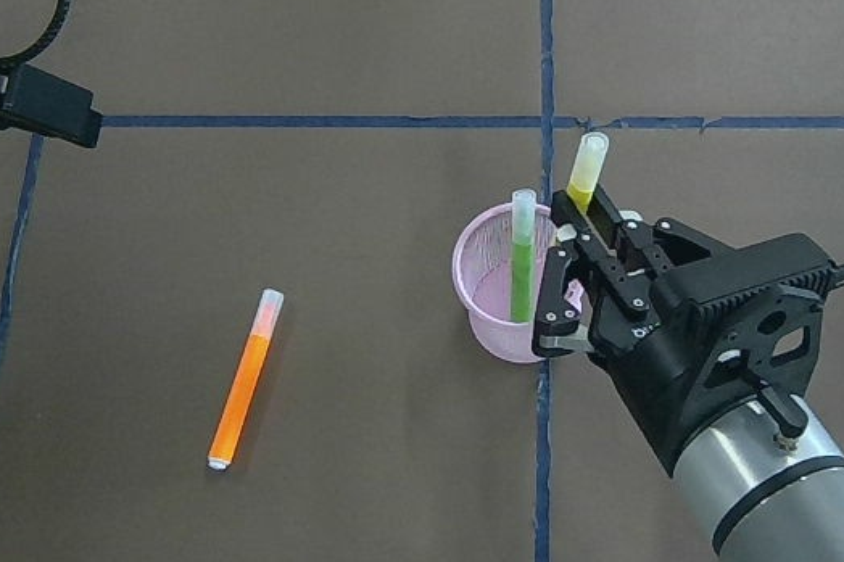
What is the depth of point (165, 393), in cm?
81.9
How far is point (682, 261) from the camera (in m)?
0.64
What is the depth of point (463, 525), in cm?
78.6
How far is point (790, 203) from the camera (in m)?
0.88
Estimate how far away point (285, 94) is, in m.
0.90
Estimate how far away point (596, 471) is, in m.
0.80
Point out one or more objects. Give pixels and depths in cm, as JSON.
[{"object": "orange highlighter pen", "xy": [271, 300], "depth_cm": 83.5}]
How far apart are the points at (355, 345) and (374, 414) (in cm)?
5.4
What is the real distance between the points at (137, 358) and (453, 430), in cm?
23.9
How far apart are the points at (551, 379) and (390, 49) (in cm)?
30.8
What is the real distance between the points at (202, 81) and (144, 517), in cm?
34.6
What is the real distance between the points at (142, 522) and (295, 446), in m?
0.12
